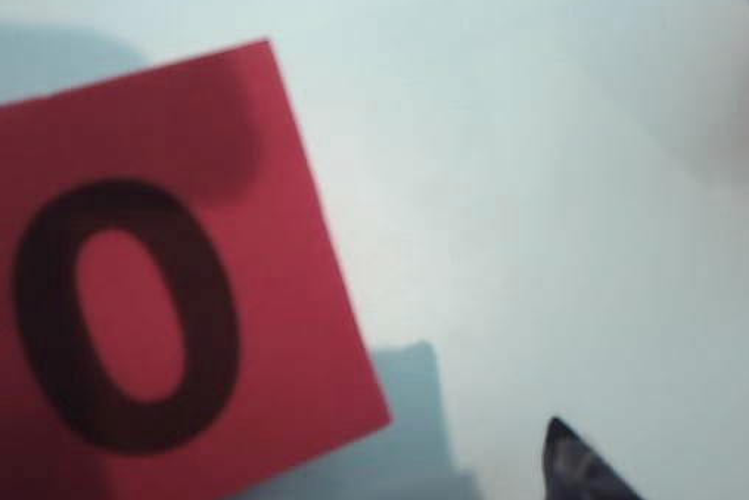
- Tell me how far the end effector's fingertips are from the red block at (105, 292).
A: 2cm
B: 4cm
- B
